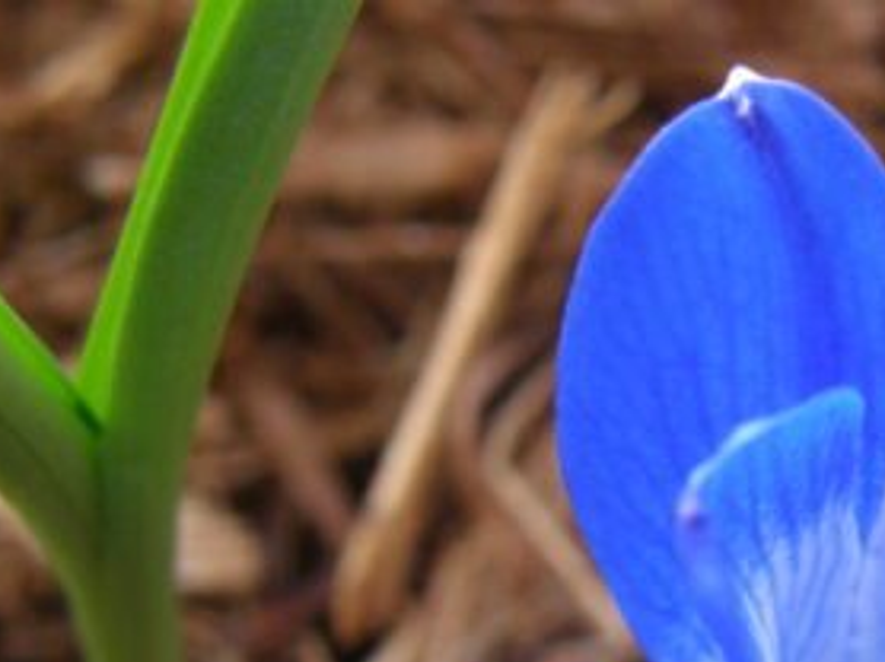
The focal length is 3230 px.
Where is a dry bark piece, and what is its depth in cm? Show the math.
Location: (460, 338)
Edges: (345, 638), (574, 77)
Size in the image = sqrt((574 - 345)^2 + (638 - 77)^2) = 606 px
Actual size ≈ 3.2 cm
Depth = focal length * actual size / size in the image = 3230 * 3.2 / 606 = 17.1 cm
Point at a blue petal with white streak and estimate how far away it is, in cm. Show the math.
Location: (730, 335)
Edges: (628, 615), (813, 100)
Size in the image = sqrt((813 - 628)^2 + (615 - 100)^2) = 547 px
Actual size ≈ 2.0 cm
Depth = focal length * actual size / size in the image = 3230 * 2.0 / 547 = 11.8 cm
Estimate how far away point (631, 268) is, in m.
0.11
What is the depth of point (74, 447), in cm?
12.8
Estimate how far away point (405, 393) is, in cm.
17.2
